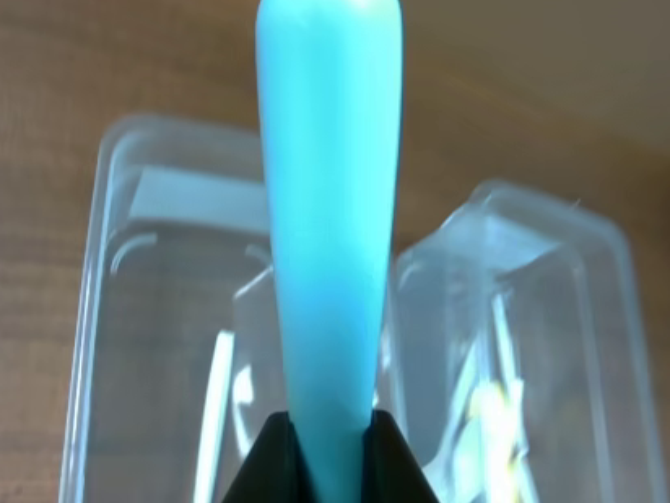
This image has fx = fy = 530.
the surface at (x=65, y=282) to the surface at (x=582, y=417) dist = 14.7 in
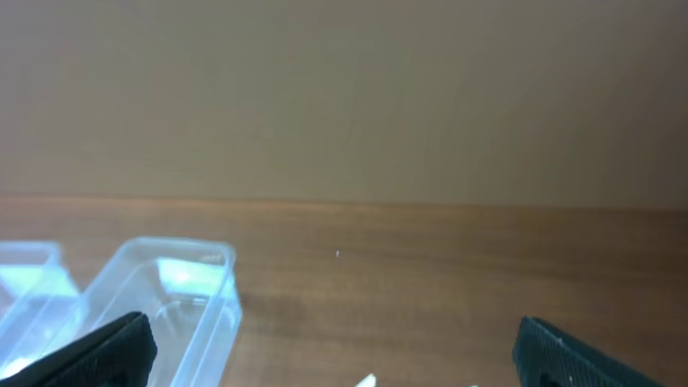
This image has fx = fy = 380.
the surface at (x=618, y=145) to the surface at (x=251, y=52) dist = 19.1 in
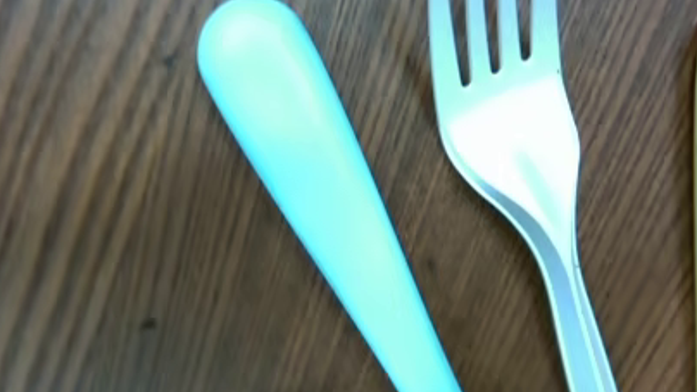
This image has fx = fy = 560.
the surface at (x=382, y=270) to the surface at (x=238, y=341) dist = 1.5 in
